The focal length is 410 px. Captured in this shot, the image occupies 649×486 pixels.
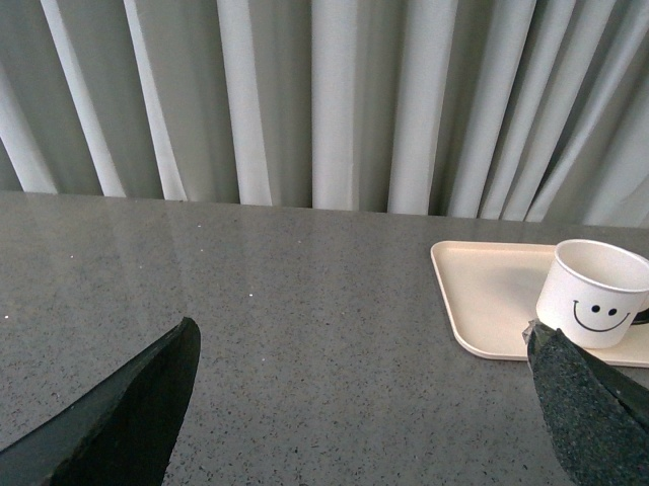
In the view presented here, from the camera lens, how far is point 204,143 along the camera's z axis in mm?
696

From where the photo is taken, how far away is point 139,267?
54.9 cm

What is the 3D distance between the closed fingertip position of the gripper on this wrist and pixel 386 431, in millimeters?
280

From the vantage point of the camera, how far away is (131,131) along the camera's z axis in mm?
692

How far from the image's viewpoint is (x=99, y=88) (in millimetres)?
631

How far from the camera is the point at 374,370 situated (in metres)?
0.402

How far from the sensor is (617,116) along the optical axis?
1.979 feet

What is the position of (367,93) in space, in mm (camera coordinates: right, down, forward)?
(68, -239, 619)

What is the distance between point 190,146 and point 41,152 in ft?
0.920

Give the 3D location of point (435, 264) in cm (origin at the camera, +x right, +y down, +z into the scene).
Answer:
(15.3, 2.1, 55.3)

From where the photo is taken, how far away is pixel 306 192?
743 mm

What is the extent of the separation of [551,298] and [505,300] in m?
0.070

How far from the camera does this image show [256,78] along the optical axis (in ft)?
1.919

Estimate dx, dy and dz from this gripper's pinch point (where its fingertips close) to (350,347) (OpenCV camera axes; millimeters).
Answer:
(20, 83, 325)

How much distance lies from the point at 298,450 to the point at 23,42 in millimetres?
720

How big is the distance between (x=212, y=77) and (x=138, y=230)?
0.270m

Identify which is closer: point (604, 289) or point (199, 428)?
point (199, 428)

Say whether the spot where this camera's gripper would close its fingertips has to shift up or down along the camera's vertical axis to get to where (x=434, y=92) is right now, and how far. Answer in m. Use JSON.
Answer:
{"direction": "up", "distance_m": 0.250}

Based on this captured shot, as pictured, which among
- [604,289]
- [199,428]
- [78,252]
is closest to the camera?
[199,428]

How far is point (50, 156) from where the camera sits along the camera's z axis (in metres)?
0.726

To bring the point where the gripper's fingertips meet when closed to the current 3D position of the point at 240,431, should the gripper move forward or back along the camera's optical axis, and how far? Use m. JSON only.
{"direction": "forward", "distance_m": 0.239}

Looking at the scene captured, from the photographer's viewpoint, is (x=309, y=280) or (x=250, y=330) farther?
(x=309, y=280)

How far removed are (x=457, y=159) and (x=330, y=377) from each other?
0.444 m

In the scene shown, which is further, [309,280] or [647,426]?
[309,280]

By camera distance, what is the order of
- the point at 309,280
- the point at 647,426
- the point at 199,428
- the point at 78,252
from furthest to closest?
the point at 78,252, the point at 309,280, the point at 199,428, the point at 647,426

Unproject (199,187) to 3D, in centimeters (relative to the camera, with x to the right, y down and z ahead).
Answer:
(-22.4, -11.1, 73.0)

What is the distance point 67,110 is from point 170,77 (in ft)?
0.762
